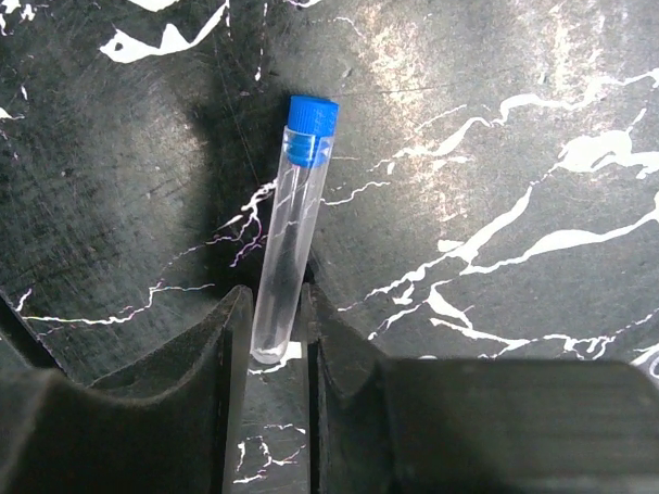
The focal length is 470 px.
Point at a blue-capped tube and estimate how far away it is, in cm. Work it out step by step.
Position in the image: (302, 163)
Edges: (269, 227), (312, 234)
Apparent span = sqrt((312 - 269)^2 + (234 - 227)^2) = 44 px
Real span: about 1.3 cm
Distance = focal length * real span / apparent span = 470 * 1.3 / 44 = 13.9 cm
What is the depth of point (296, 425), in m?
0.175
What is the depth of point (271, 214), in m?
0.138
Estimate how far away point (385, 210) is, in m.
0.142
